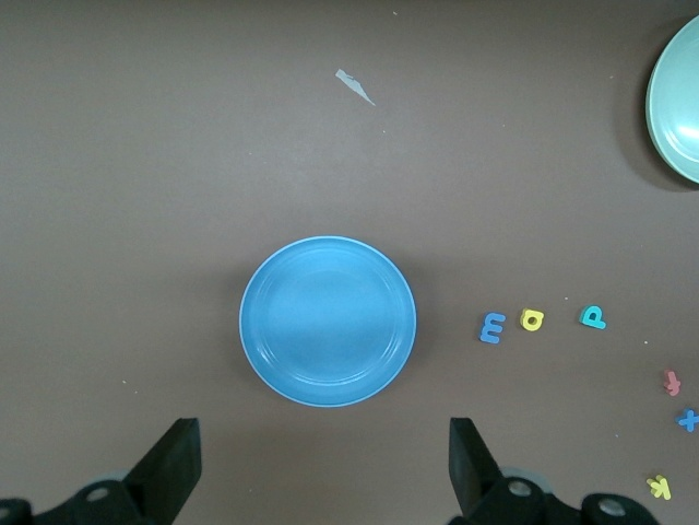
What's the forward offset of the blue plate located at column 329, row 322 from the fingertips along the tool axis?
~12.9in
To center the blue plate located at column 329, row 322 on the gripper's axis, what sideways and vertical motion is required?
0.7in to the left / 1.2in down
